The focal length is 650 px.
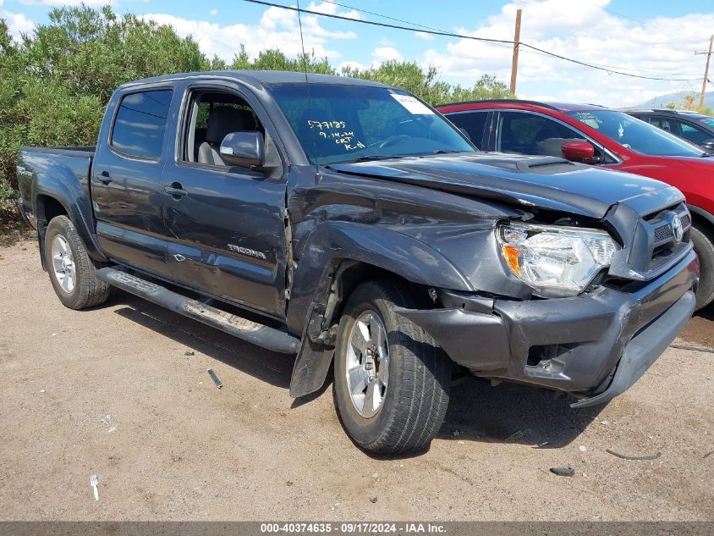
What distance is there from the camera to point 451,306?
2.76 meters

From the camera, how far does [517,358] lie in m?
2.69

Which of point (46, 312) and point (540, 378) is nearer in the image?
point (540, 378)

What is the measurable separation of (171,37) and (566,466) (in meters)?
10.2

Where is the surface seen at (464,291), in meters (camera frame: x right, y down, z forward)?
(0.45, 0.10, 2.71)

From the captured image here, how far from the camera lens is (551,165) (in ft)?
11.7

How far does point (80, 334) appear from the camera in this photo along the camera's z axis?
17.7ft

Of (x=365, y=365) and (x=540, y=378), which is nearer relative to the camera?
(x=540, y=378)

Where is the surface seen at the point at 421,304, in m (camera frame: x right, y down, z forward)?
(0.31, 0.17, 3.06)

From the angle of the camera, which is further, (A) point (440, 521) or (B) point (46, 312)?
(B) point (46, 312)

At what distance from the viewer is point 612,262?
278 centimetres

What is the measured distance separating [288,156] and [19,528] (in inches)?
88.0

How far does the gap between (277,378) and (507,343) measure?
2.14m

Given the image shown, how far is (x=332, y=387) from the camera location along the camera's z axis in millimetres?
4250

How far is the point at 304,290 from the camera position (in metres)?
3.46

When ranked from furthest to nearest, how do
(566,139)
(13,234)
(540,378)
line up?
(13,234) > (566,139) > (540,378)

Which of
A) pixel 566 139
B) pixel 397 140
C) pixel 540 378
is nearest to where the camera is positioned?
pixel 540 378

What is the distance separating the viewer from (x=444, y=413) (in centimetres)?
312

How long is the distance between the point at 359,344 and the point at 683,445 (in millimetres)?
1807

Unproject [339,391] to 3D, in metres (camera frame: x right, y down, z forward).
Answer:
(-0.09, 0.68, 3.53)

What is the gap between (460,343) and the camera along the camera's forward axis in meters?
2.72

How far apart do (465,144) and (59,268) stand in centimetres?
407

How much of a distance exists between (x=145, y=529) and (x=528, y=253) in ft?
6.71
